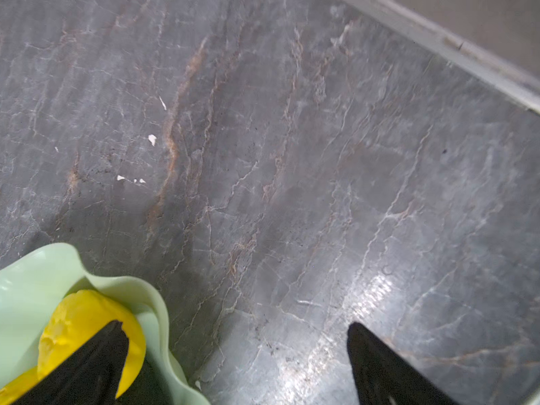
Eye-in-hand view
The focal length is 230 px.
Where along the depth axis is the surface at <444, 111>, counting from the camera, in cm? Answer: 18.4
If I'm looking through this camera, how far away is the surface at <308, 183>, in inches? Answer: 7.4
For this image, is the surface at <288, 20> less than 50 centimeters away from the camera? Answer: Yes
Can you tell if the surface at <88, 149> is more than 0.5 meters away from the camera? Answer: No
